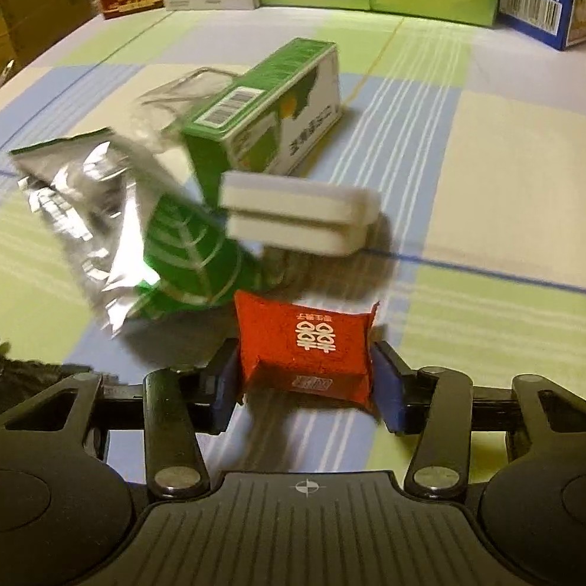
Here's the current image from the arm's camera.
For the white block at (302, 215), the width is 2.8 centimeters.
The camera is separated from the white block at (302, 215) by 16.9 centimeters.
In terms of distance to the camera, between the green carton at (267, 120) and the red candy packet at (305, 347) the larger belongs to the green carton.
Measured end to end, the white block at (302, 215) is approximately 6.3 centimeters.
